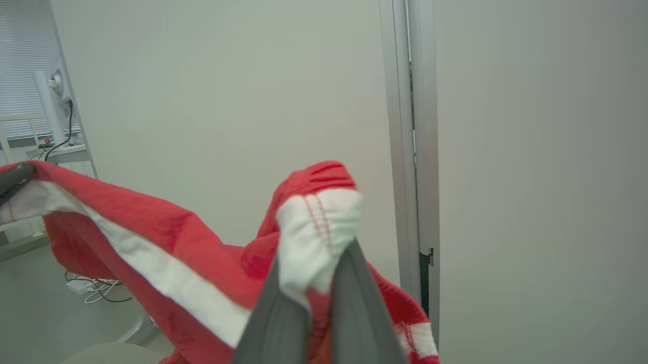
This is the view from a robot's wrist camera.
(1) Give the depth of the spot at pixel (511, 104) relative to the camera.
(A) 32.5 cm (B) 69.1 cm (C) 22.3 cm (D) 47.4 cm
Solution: A
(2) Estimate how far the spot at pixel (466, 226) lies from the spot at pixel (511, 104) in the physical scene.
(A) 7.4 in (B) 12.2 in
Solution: A
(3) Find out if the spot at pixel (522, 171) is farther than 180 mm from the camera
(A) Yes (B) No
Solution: A
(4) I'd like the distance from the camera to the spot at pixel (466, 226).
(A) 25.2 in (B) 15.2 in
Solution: B
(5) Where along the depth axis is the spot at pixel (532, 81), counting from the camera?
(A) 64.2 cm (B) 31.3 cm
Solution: B
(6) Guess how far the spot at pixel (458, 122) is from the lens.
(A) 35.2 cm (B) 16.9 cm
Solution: A
